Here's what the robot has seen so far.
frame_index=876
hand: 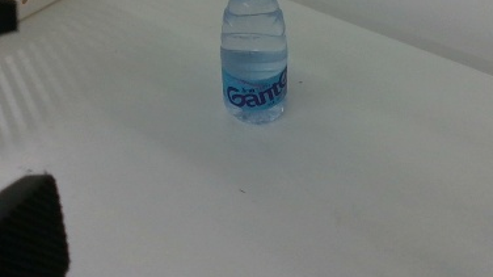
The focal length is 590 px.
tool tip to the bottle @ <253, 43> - 17.1 inches
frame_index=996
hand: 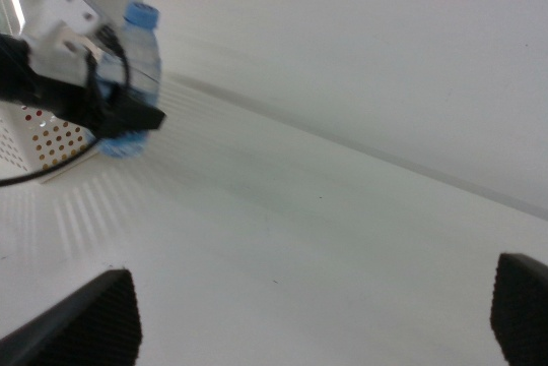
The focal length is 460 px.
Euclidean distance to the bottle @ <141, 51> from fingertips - 15.6 inches
